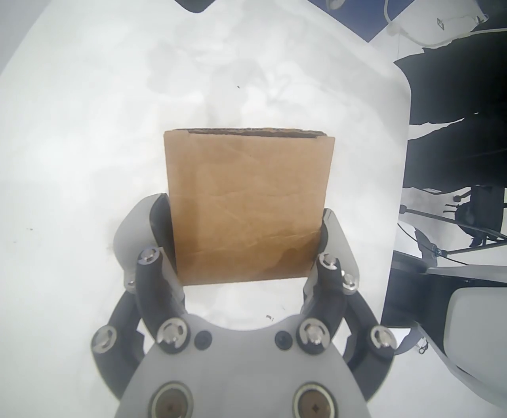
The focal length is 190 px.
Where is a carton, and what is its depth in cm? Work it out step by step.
Pixel: (245, 206)
Edges: (170, 207), (324, 205)
Apparent span = √((324 - 170)² + (207 - 205)²) = 154 px
Actual span ≈ 7.7 cm
Depth = focal length × actual span / apparent span = 190 × 7.7 / 154 = 9.5 cm
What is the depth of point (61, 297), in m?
0.183
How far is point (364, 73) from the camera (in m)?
0.333
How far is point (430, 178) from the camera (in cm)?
56.4
